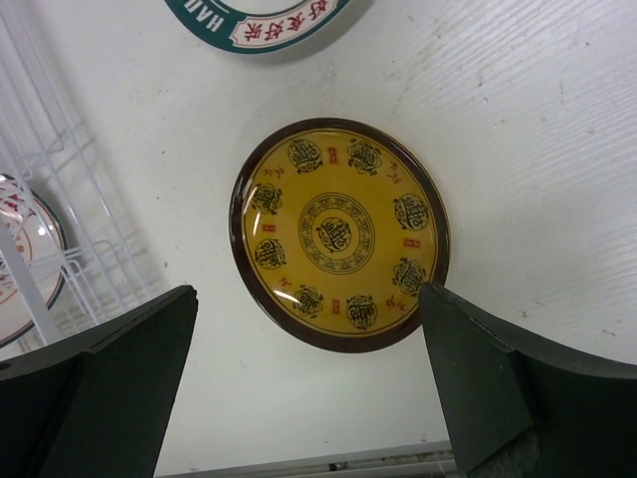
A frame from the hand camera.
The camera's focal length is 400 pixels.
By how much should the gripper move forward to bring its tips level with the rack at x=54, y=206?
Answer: 205 millimetres
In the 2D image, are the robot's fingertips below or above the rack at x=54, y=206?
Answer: Below
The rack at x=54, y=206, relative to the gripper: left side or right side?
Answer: Left
